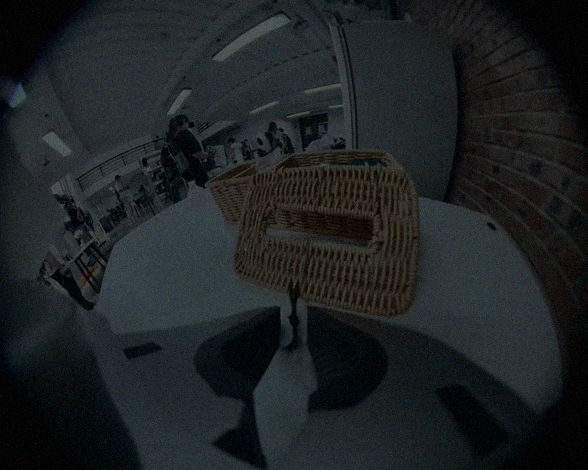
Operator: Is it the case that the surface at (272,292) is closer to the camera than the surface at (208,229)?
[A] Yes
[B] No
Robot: [A] Yes
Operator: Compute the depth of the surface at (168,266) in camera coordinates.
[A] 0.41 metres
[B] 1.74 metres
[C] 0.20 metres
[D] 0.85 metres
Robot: [C] 0.20 metres
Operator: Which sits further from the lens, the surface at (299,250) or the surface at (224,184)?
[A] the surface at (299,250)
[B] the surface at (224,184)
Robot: [B] the surface at (224,184)
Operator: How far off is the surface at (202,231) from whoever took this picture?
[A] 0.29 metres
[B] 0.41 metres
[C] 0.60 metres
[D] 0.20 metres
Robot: [A] 0.29 metres
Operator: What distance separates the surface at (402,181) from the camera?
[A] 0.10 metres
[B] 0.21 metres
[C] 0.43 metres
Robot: [A] 0.10 metres
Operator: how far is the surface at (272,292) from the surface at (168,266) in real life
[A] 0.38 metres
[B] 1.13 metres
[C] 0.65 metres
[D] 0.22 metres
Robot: [D] 0.22 metres
